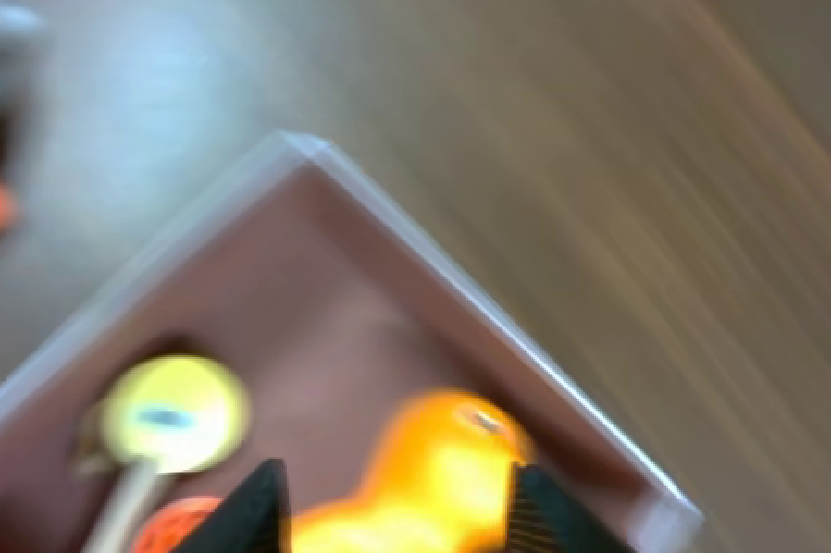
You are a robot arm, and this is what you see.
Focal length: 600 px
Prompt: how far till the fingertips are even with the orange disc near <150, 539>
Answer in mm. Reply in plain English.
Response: The gripper's remaining advance to be level with the orange disc near <150, 539> is 102 millimetres.

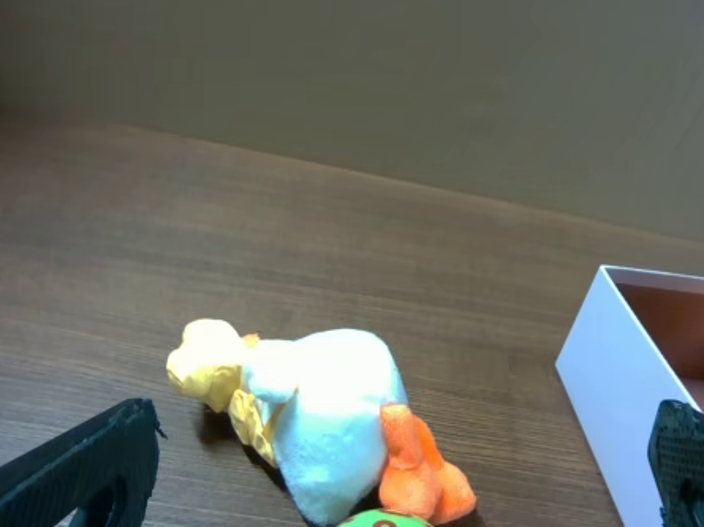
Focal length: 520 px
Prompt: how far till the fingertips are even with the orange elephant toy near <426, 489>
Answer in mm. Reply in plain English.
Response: The gripper's remaining advance to be level with the orange elephant toy near <426, 489> is 95 millimetres.

